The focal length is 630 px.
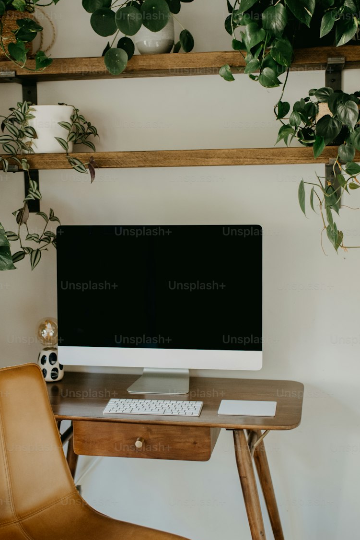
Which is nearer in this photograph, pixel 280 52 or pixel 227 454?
pixel 280 52

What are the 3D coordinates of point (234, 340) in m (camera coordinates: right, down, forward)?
(0.18, 0.23, 2.07)

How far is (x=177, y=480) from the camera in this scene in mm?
2401

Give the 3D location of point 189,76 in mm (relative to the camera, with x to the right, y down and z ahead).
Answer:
(32, -694, 2308)

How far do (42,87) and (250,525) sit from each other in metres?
1.70

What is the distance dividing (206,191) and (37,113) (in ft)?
2.14

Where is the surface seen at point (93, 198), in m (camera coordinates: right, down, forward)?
(-0.33, -0.27, 2.39)

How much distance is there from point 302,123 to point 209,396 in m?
0.96

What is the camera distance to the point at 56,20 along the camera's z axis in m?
2.37

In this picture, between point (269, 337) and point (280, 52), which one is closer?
point (280, 52)

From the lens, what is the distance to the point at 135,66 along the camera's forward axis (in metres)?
2.12

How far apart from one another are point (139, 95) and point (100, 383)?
1058 mm

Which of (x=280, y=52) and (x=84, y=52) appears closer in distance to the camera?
(x=280, y=52)

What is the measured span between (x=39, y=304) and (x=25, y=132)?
2.19 feet

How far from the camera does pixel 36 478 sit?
5.79ft

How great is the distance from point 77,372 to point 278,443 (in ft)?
2.65

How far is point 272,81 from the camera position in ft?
6.43

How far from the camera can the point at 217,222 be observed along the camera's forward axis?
2329 millimetres

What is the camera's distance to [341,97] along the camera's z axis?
1919 mm

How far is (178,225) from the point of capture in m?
2.10

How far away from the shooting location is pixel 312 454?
7.59ft
